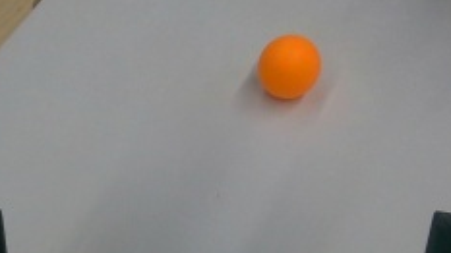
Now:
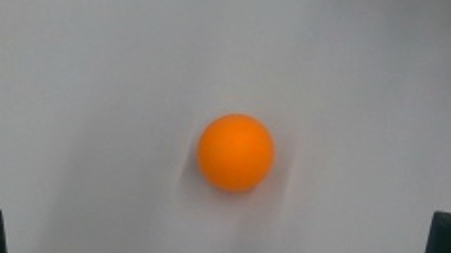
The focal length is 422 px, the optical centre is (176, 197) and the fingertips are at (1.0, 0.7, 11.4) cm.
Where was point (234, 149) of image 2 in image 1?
[289, 60]
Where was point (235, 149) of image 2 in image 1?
[289, 60]
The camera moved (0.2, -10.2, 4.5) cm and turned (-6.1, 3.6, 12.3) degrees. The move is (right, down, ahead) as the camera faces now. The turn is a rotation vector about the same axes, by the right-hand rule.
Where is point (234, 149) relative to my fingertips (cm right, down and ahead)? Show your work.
In image 1: (289, 60)
Lens distortion: small
Corrected for the turn = (289, 60) rotated by (6.1, -3.6, -12.3) degrees = (228, -8)
Disparity in y = -8 - 149 = -157 px
Pixels from centre = -8 - 197 = -205 px
Depth = (focal length · move down - pixels from centre · move ahead) / disparity = (422 · (-10.2) - (-205) · 4.5) / (-157) = (-4304.4 - (-922.5)) / (-157) = -3381.9 / (-157) = 21.5 cm
Right of the camera = (x - centre x) · depth / focal length = (234 - 176) · 21.5 / 422 = 3.0 cm
Down from the camera = (y - centre y) · depth / focal length = (149 - 197) · 21.5 / 422 = -2.4 cm
From the fingertips = (right, down, depth) - fingertips = (3.0, -2.4, 21.5) - (1.0, 0.7, 11.4) = (2.0, -3.1, 10.1) cm
Is that point where the fingertips would close? no
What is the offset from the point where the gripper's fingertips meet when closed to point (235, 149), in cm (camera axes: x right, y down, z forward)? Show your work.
In image 1: (289, 60)
Lens distortion: small
Corrected for the turn = (289, 60) rotated by (6.1, -3.6, -12.3) degrees = (228, -8)
Disparity in y = -8 - 149 = -157 px
Pixels from centre = -8 - 197 = -205 px
Depth = (focal length · move down - pixels from centre · move ahead) / disparity = (422 · (-10.2) - (-205) · 4.5) / (-157) = (-4304.4 - (-922.5)) / (-157) = -3381.9 / (-157) = 21.5 cm
Right of the camera = (x - centre x) · depth / focal length = (235 - 176) · 21.5 / 422 = 3.0 cm
Down from the camera = (y - centre y) · depth / focal length = (149 - 197) · 21.5 / 422 = -2.4 cm
From the fingertips = (right, down, depth) - fingertips = (3.0, -2.4, 21.5) - (1.0, 0.7, 11.4) = (2.0, -3.1, 10.1) cm
Is that point where the fingertips would close? no
